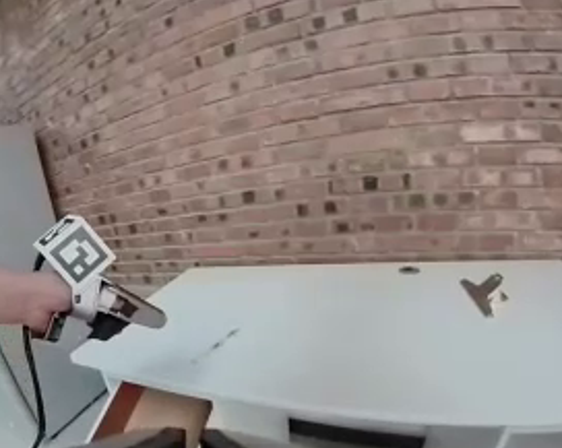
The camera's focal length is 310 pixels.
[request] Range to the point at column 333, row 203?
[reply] I'd say 98.7 centimetres.
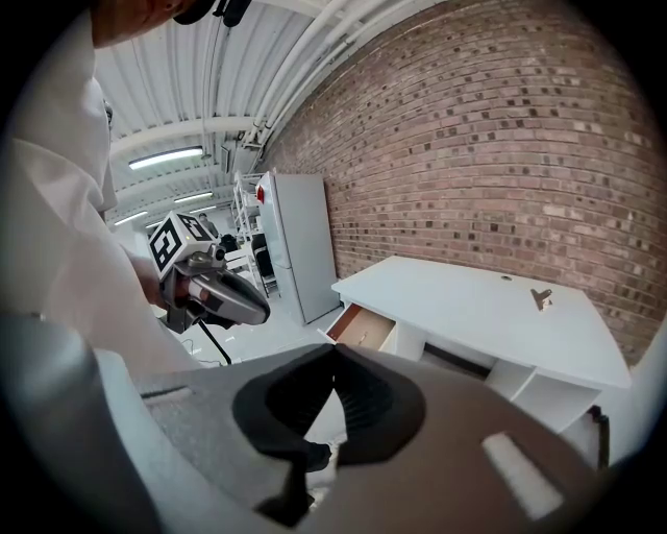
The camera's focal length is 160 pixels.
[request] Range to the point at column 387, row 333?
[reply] I'd say 72.3 centimetres.
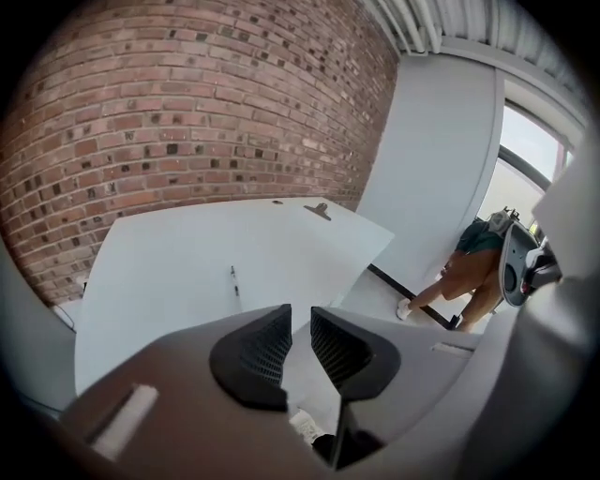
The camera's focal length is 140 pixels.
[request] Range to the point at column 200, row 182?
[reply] I'd say 51.7 centimetres.
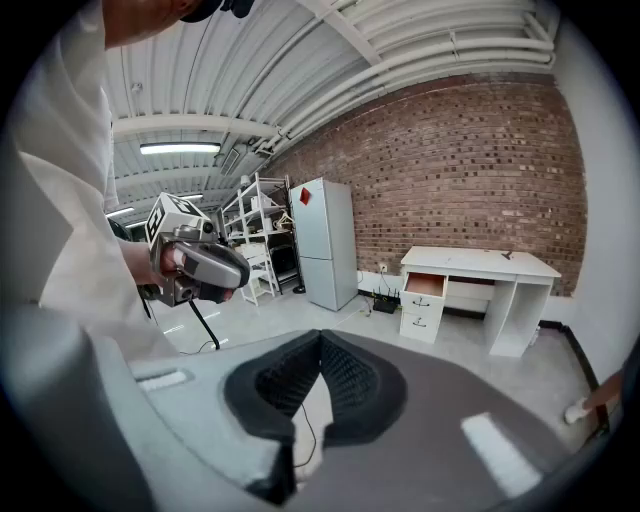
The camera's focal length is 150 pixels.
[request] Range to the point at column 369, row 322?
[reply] I'd say 153.8 centimetres.
